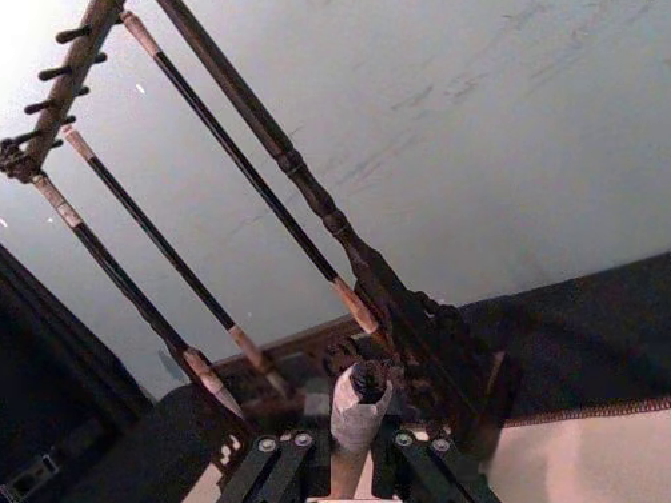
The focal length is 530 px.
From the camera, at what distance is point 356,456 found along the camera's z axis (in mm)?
148

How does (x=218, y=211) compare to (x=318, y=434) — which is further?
(x=218, y=211)

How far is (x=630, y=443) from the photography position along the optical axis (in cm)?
24.5

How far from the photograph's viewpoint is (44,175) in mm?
429

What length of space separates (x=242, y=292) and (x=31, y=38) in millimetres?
392

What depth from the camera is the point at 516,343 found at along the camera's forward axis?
0.38 meters

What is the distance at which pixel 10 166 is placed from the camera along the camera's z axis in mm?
429

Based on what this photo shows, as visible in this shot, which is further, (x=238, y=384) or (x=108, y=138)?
(x=108, y=138)

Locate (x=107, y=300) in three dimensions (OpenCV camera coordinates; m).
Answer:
(-0.409, 0.088, 0.935)

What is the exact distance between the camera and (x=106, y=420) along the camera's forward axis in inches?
41.90

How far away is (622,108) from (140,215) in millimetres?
323

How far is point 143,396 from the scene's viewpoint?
111.1cm

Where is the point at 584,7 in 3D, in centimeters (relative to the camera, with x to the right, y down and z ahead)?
(14.4, -14.2, 29.8)

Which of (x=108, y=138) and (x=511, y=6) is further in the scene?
(x=108, y=138)

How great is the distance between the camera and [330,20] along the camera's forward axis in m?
0.38

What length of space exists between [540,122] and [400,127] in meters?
0.10

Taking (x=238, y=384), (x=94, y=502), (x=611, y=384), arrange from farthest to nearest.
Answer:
(x=94, y=502) → (x=238, y=384) → (x=611, y=384)

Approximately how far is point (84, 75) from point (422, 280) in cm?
32.8

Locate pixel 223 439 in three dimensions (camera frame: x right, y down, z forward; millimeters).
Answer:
(-100, 168, 474)

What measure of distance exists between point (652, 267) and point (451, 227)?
15.0 cm

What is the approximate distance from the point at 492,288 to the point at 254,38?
11.60 inches

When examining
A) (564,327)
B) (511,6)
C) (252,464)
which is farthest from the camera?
(564,327)

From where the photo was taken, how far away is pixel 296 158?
27.6 centimetres
